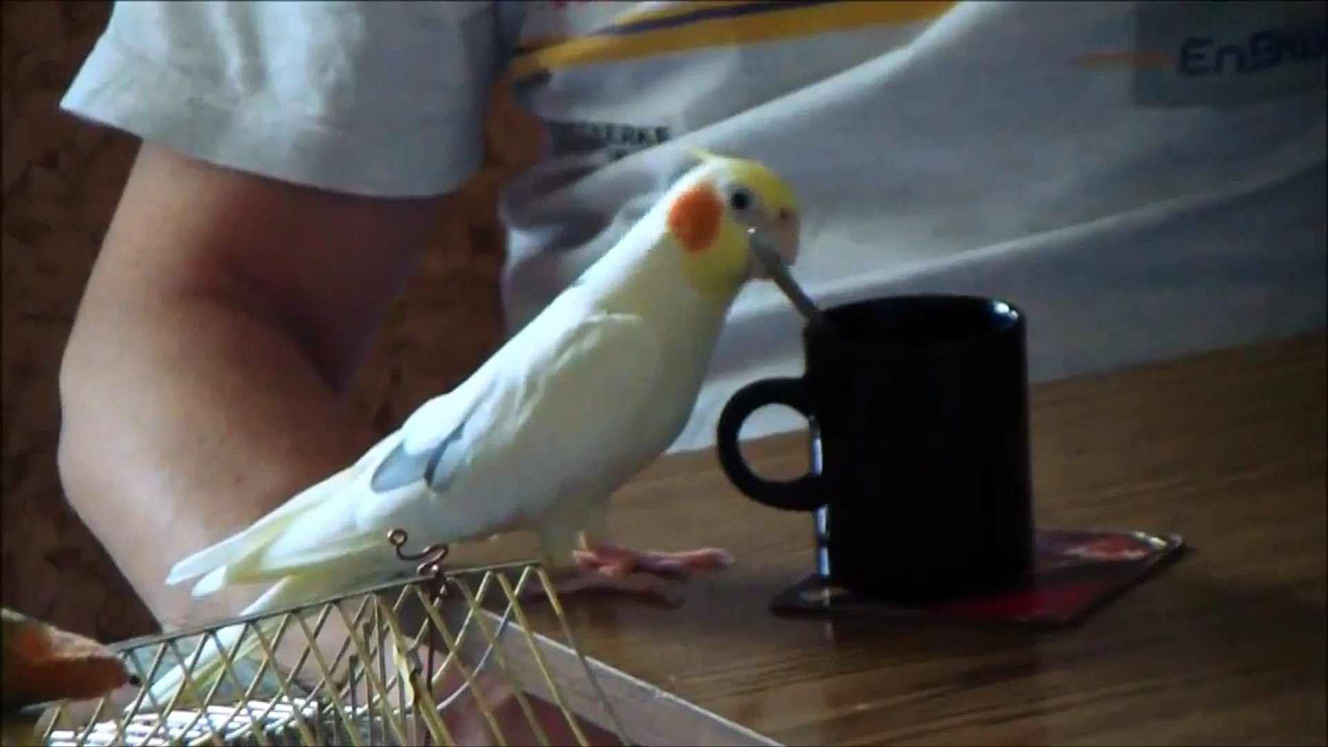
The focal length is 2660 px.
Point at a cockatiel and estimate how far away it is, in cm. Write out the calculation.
Pixel: (537, 420)
Edges: (160, 696), (797, 218)
Size in pixels = sqrt((797 - 160)**2 + (696 - 218)**2) = 796 px
Real size ~ 25.5 cm
Depth = focal length * real size / size in pixels = 2660 * 25.5 / 796 = 85.2 cm
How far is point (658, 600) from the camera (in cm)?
85.0
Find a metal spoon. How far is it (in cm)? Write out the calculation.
Pixel: (784, 278)
Edges: (748, 229), (825, 324)
Size in pixels = sqrt((825 - 748)**2 + (324 - 229)**2) = 122 px
Real size ~ 4.0 cm
Depth = focal length * real size / size in pixels = 2660 * 4.0 / 122 = 87.2 cm
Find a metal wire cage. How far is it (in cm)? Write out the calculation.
Pixel: (371, 670)
Edges: (48, 714), (582, 654)
Size in pixels = sqrt((582 - 48)**2 + (714 - 654)**2) = 537 px
Real size ~ 14.6 cm
Depth = focal length * real size / size in pixels = 2660 * 14.6 / 537 = 72.3 cm
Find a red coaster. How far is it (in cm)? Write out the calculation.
Pixel: (1033, 597)
Edges: (770, 609), (1177, 557)
Size in pixels = sqrt((1177 - 770)**2 + (609 - 557)**2) = 410 px
Real size ~ 12.9 cm
Depth = focal length * real size / size in pixels = 2660 * 12.9 / 410 = 83.7 cm
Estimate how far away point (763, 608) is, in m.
0.837
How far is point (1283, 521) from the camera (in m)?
0.870
